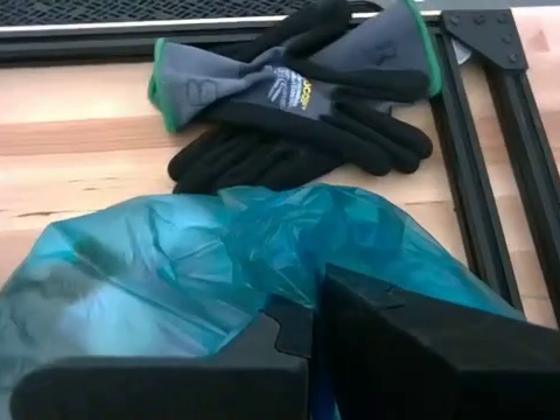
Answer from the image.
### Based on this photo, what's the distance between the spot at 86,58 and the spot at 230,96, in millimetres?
The distance is about 140 millimetres.

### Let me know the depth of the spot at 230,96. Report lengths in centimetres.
About 27.7 centimetres from the camera.

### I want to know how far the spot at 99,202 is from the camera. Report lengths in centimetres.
It's about 27.8 centimetres away.

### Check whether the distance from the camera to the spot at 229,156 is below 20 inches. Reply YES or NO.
YES

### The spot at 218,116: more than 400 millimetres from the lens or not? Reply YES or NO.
NO

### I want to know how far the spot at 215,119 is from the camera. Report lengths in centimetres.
27.9 centimetres, roughly.

